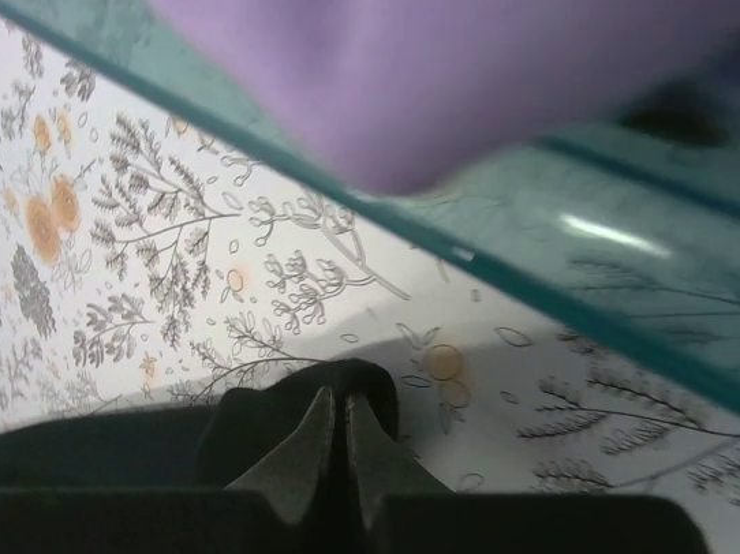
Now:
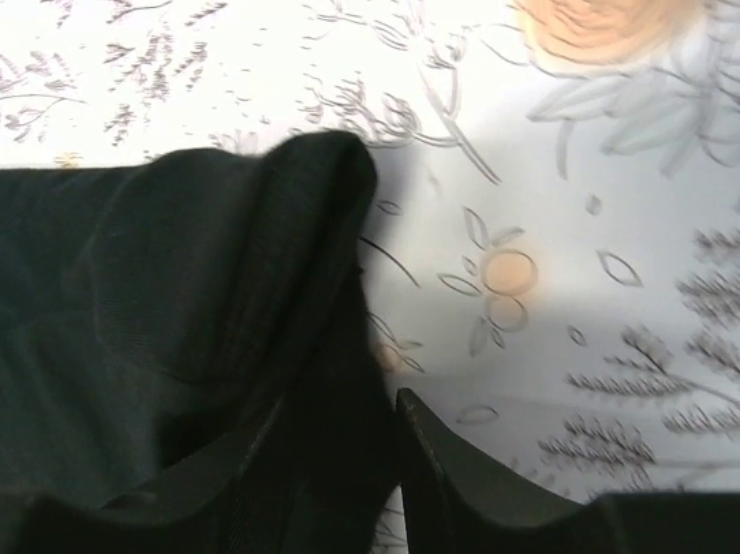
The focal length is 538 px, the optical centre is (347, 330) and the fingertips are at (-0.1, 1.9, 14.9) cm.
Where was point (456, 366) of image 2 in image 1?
[439, 446]
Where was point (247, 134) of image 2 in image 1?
[247, 313]
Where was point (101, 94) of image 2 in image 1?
[155, 313]
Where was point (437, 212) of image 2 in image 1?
[380, 332]
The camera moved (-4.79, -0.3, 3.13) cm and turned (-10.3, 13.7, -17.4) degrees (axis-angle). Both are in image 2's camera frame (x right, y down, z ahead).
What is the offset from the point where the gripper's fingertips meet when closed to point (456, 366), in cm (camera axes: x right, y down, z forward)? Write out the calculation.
In image 1: (439, 446)
Lens distortion: small
Corrected for the turn = (439, 446) rotated by (10.3, -13.7, 17.4) degrees = (287, 350)
Disparity in x = 287 - 456 = -169 px
Pixels from centre = 287 - 347 = -60 px
Depth = (focal length * move right - pixels from centre * move ahead) / disparity = (538 * (-4.79) - (-60) * 3.13) / (-169) = (-2577.02 - (-187.8)) / (-169) = -2389.22 / (-169) = 14.1 cm
Right of the camera = (x - centre x) * depth / focal length = (456 - 347) * 14.1 / 538 = 2.9 cm
Down from the camera = (y - centre y) * depth / focal length = (366 - 330) * 14.1 / 538 = 0.9 cm
From the fingertips = (right, down, depth) - fingertips = (2.9, 0.9, 14.1) - (-0.1, 1.9, 14.9) = (3.0, -1.0, -0.8) cm
Would the fingertips close on that exact spot? maybe
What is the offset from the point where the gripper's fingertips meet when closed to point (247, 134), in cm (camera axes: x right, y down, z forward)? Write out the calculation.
In image 1: (247, 313)
Lens distortion: small
Corrected for the turn = (247, 313) rotated by (10.3, -13.7, 17.4) degrees = (128, 157)
Disparity in x = 128 - 247 = -119 px
Pixels from centre = 128 - 347 = -219 px
Depth = (focal length * move right - pixels from centre * move ahead) / disparity = (538 * (-4.79) - (-219) * 3.13) / (-119) = (-2577.02 - (-685.47)) / (-119) = -1891.55 / (-119) = 15.9 cm
Right of the camera = (x - centre x) * depth / focal length = (247 - 347) * 15.9 / 538 = -3.0 cm
Down from the camera = (y - centre y) * depth / focal length = (134 - 330) * 15.9 / 538 = -5.8 cm
From the fingertips = (right, down, depth) - fingertips = (-3.0, -5.8, 15.9) - (-0.1, 1.9, 14.9) = (-2.9, -7.7, 1.0) cm
Would the fingertips close on that exact spot? no
